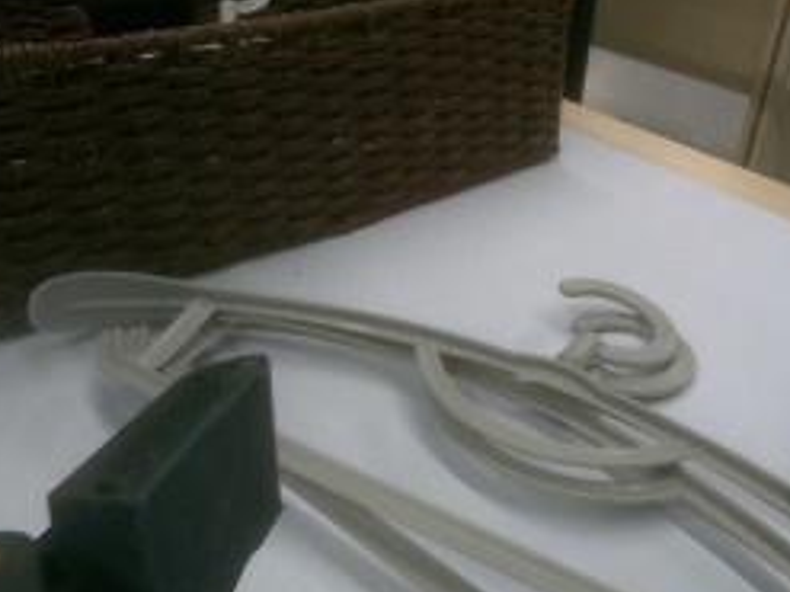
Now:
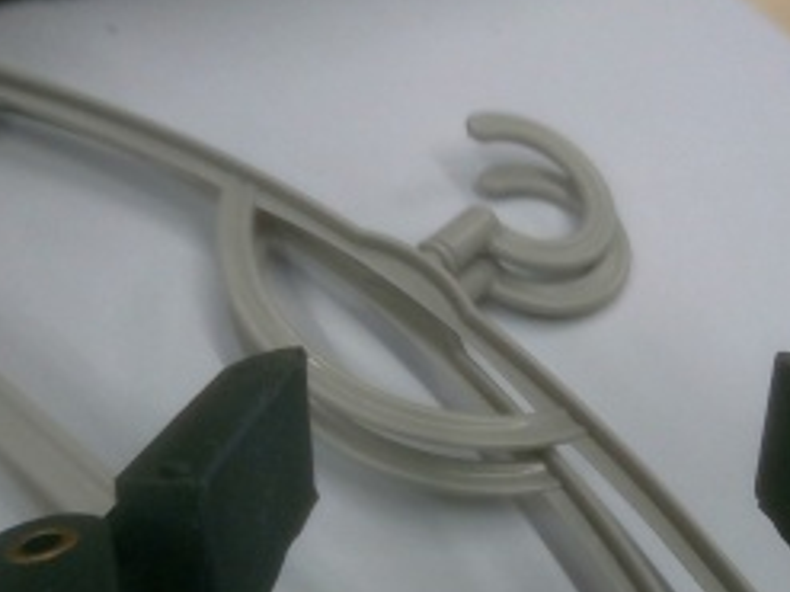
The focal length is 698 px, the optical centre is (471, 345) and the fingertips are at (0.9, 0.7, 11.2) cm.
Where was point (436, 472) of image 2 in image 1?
[599, 489]
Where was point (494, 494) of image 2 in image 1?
[646, 501]
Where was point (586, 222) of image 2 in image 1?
[657, 338]
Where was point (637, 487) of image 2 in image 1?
[749, 477]
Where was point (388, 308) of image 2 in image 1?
[543, 404]
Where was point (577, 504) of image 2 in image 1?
[711, 501]
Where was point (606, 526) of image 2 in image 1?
[739, 513]
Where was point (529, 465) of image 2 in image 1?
[666, 480]
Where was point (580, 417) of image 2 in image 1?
[695, 441]
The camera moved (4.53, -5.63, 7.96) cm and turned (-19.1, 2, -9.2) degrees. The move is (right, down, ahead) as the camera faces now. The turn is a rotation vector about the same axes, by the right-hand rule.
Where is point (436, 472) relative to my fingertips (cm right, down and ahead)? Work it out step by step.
Match in image 1: (599, 489)
Lens distortion: small
Corrected for the turn = (599, 489) rotated by (19.1, -2, 9.2) degrees = (566, 271)
Shift in y = 271 - 472 = -201 px
Pixels from centre = 271 - 345 = -74 px
Depth = (focal length × move down - pixels from centre × move ahead) / shift = (698 × (-5.63) - (-74) × 7.96) / (-201) = (-3929.74 - (-589.04)) / (-201) = -3340.7 / (-201) = 16.6 cm
Right of the camera = (x - centre x) × depth / focal length = (436 - 471) × 16.6 / 698 = -0.8 cm
Down from the camera = (y - centre y) × depth / focal length = (472 - 345) × 16.6 / 698 = 3.0 cm
Offset = (right, down, depth) - fingertips = (-0.8, 3.0, 16.6) - (0.9, 0.7, 11.2) = (-1.7, 2.3, 5.4) cm
Between the fingers? no
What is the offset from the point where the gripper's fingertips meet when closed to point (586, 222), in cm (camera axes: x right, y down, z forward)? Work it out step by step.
Match in image 1: (657, 338)
Lens distortion: small
Corrected for the turn = (657, 338) rotated by (19.1, -2, 9.2) degrees = (658, 128)
Shift in y = 128 - 222 = -94 px
Pixels from centre = 128 - 345 = -217 px
Depth = (focal length × move down - pixels from centre × move ahead) / shift = (698 × (-5.63) - (-217) × 7.96) / (-94) = (-3929.74 - (-1727.32)) / (-94) = -2202.42 / (-94) = 23.4 cm
Right of the camera = (x - centre x) × depth / focal length = (586 - 471) × 23.4 / 698 = 3.9 cm
Down from the camera = (y - centre y) × depth / focal length = (222 - 345) × 23.4 / 698 = -4.1 cm
Offset = (right, down, depth) - fingertips = (3.9, -4.1, 23.4) - (0.9, 0.7, 11.2) = (3.0, -4.8, 12.2) cm
Between the fingers? no
